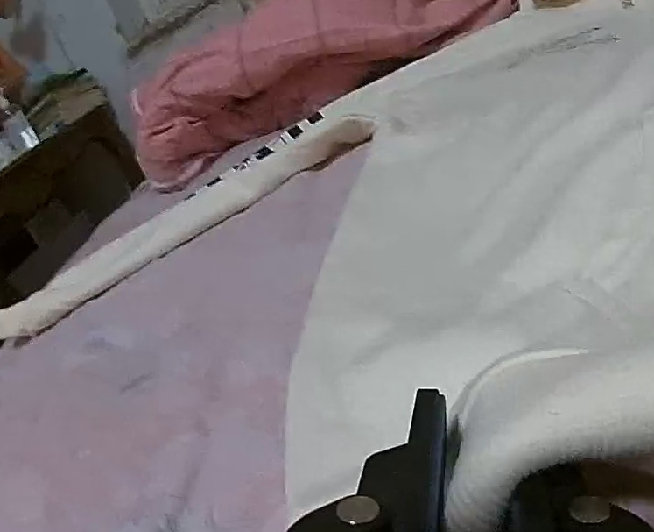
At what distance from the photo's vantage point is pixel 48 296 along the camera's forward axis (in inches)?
21.23

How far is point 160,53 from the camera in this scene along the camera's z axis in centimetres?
148.3

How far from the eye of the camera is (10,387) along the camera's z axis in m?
0.429

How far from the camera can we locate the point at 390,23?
2.247 feet

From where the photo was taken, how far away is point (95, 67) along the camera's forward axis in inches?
60.22

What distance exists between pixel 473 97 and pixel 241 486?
369 millimetres

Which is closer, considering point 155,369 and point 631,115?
point 631,115

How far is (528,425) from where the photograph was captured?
9.1 centimetres

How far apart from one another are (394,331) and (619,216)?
0.094 m

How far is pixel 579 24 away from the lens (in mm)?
500

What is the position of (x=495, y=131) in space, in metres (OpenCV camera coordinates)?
(0.109, -0.090, 0.335)

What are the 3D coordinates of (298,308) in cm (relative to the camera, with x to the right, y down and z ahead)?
(-1.5, 2.1, 27.5)

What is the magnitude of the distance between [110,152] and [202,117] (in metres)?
0.952

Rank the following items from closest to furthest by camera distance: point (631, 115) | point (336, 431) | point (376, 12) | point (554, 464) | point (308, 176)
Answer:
point (554, 464) < point (336, 431) < point (631, 115) < point (308, 176) < point (376, 12)

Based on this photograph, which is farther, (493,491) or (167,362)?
(167,362)

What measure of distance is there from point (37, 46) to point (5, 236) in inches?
24.46

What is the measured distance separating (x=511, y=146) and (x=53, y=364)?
391 millimetres

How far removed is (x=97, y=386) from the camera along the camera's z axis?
32.2 cm

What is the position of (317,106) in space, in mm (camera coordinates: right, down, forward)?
(-20, -231, 766)

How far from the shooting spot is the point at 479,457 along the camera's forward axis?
0.091 m

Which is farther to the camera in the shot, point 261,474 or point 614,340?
point 261,474

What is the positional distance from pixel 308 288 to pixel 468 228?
0.093 meters

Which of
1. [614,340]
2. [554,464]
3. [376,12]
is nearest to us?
[554,464]
